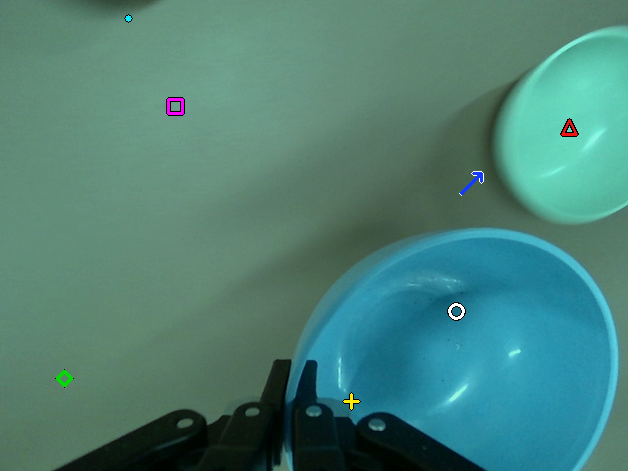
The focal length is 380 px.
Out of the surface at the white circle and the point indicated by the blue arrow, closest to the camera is the surface at the white circle.
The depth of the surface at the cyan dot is 266 mm.
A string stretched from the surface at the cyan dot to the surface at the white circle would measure 290 mm.
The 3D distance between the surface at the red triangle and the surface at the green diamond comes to 484 mm.
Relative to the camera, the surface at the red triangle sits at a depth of 293 mm.
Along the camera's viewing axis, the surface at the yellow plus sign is 187 mm out.
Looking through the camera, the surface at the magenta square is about 287 mm away.
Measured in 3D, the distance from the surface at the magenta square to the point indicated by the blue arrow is 255 mm.
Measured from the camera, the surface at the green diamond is 348 mm away.
